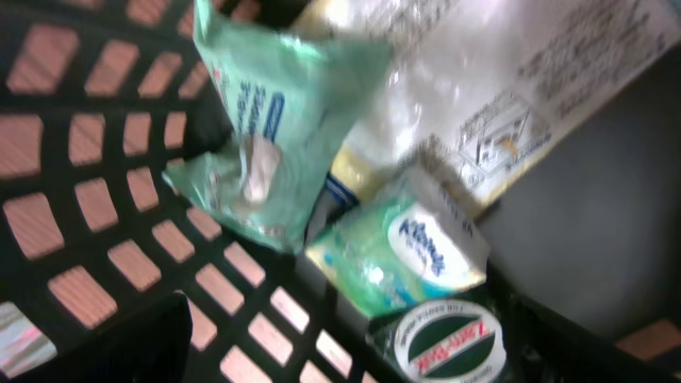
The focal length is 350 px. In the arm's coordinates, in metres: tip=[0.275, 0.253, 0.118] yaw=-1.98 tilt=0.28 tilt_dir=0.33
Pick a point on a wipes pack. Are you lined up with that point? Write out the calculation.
Wipes pack: pixel (294, 84)
Spot straight below the gripper: (366, 238)
Offset right in the picture ≈ -0.026 m
Offset up in the picture ≈ 0.063 m
Picture right, in the arm's axes = (cos(yaw), sin(yaw)) = (cos(-1.98), sin(-1.98)) = (-0.398, -0.917)
Picture up, in the arm's axes = (-sin(yaw), cos(yaw)) = (0.917, -0.398)
Move = offset right · picture right + offset up · picture up = -0.026 · (-0.398, -0.917) + 0.063 · (0.917, -0.398) = (0.068, -0.001) m
Goal = tip + move = (0.275, 0.253) + (0.068, -0.001) = (0.343, 0.252) m
Distance to move = √(0.068² + (-0.001)²) = 0.068 m
Lined up (within 0.02 m)? 0.068 ≥ 0.02, so no
